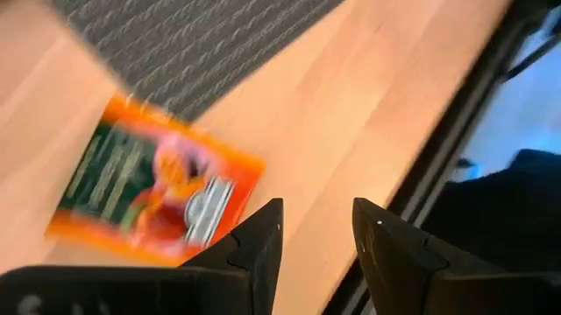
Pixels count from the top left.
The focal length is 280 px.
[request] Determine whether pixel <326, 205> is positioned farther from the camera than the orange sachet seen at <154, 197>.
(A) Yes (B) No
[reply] A
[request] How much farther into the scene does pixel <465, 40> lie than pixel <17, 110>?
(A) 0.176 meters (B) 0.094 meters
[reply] B
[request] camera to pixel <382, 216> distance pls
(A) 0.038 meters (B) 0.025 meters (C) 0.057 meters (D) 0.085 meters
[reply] D
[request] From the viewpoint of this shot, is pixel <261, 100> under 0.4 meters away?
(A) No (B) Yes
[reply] B
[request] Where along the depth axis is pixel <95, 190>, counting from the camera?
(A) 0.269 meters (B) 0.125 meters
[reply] B
